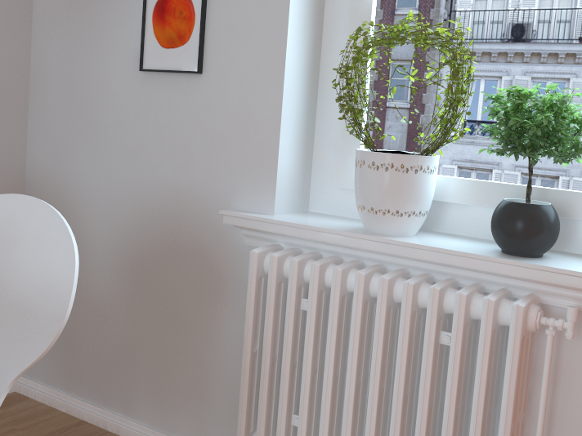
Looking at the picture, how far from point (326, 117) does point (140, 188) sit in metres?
0.65

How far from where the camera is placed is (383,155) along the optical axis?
177 centimetres

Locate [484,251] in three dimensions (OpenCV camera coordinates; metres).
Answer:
(0.46, 0.08, 1.71)

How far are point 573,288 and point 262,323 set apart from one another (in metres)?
0.81

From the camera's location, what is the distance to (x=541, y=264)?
5.19 feet

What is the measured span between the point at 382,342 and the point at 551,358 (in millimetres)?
381

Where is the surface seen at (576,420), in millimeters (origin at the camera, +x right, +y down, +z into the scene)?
(637, 452, 1627)

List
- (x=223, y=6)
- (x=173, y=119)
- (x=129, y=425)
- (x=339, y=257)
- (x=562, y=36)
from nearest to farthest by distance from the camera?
(x=562, y=36) < (x=339, y=257) < (x=223, y=6) < (x=173, y=119) < (x=129, y=425)

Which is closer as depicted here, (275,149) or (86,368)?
(275,149)

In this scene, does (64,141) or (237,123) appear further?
(64,141)

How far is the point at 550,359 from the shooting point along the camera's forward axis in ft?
5.17

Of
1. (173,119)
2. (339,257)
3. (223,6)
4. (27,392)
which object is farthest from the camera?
(27,392)

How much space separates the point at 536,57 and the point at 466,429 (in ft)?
3.03

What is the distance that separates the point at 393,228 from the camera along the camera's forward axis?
182cm

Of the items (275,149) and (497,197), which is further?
(275,149)

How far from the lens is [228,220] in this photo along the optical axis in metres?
2.06

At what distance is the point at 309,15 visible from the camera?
2046 millimetres

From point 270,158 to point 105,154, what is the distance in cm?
66

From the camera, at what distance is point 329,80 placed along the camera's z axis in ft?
6.95

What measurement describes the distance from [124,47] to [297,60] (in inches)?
24.9

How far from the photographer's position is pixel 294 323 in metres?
1.88

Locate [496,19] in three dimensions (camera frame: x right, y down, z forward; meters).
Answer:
(0.52, -0.51, 1.82)

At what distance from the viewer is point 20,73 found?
2.55 metres
